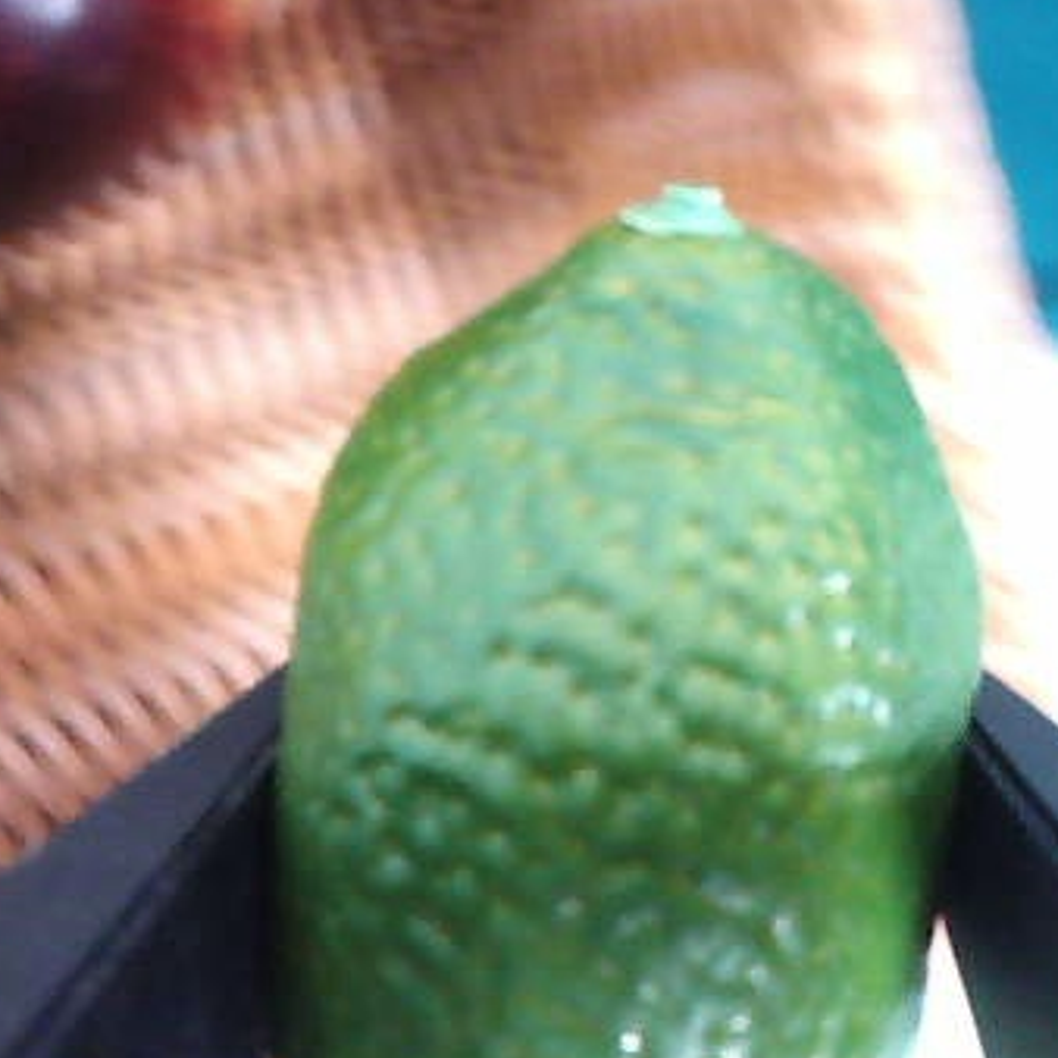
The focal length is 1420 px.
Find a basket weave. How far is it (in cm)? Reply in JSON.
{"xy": [539, 1], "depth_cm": 18.9}
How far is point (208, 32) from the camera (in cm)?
17.7
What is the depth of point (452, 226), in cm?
20.6
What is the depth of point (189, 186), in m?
0.196
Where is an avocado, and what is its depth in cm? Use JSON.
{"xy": [633, 658], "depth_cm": 8.1}
